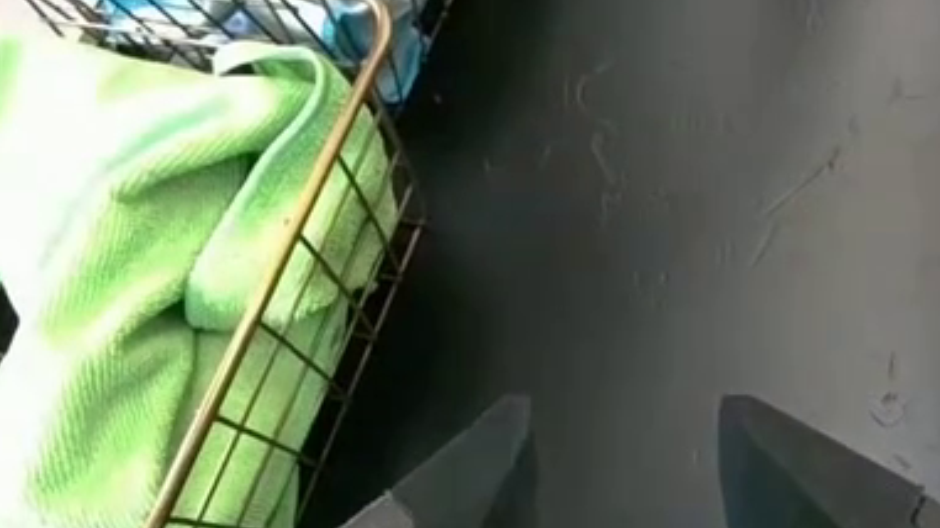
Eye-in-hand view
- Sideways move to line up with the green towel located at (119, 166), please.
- From here, 15.3 cm to the left.
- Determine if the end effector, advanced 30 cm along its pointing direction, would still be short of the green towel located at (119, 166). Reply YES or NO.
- NO.
